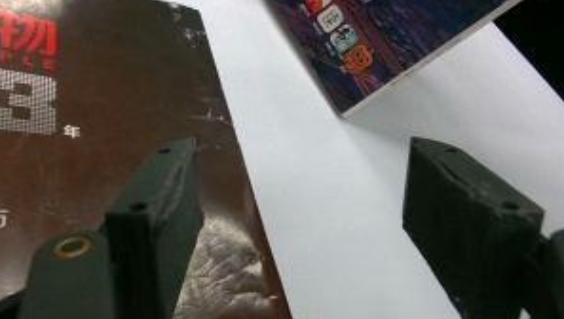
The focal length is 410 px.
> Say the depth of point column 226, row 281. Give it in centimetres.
12.2
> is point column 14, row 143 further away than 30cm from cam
no
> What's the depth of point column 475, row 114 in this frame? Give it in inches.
13.0
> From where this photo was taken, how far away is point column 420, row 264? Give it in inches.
7.0
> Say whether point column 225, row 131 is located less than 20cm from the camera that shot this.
yes
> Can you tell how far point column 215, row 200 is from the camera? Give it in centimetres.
13.6
